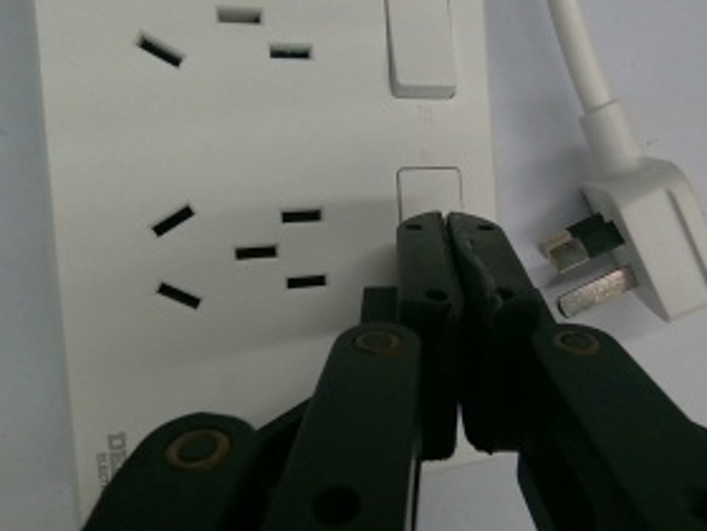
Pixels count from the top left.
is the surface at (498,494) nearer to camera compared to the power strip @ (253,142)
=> no
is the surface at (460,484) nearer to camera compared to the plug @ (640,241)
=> no
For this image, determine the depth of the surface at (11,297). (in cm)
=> 11.9 centimetres
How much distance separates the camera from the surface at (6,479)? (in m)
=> 0.120 metres
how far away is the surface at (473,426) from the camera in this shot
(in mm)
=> 80 millimetres
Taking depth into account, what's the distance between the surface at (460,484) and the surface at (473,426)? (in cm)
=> 7.1 centimetres
